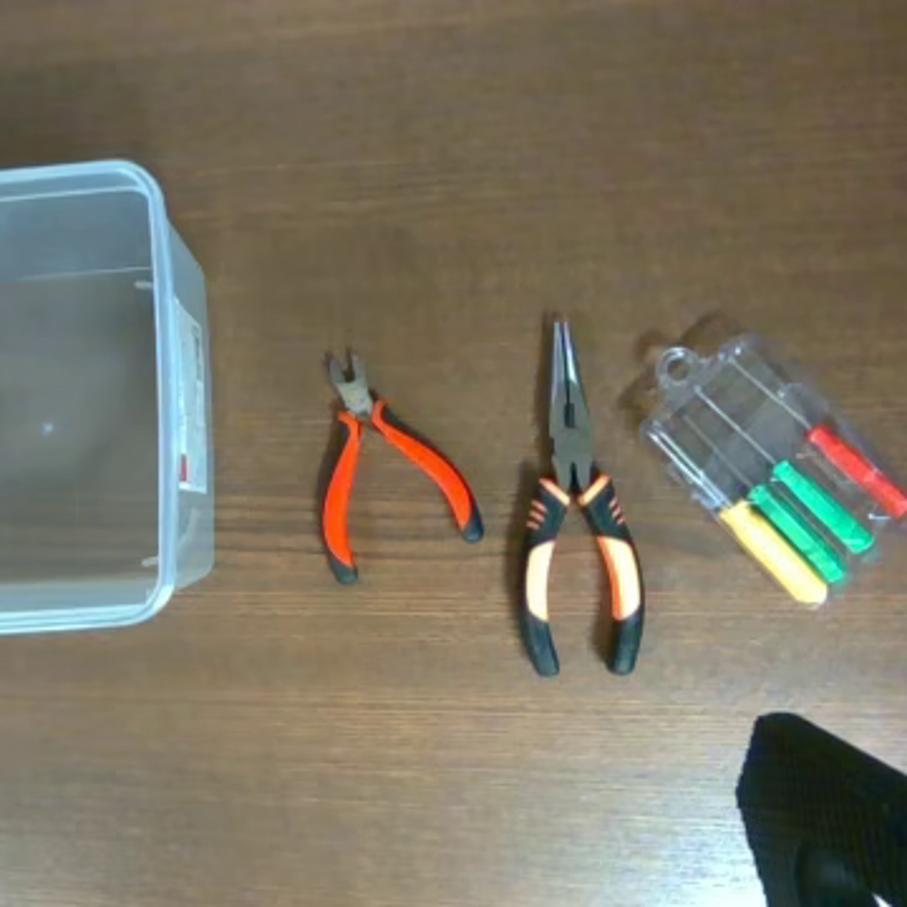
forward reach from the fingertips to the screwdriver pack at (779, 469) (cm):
27
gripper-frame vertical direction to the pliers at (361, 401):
down
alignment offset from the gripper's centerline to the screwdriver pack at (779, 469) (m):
right by 0.20, down by 0.09
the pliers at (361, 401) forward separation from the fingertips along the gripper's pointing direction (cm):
30
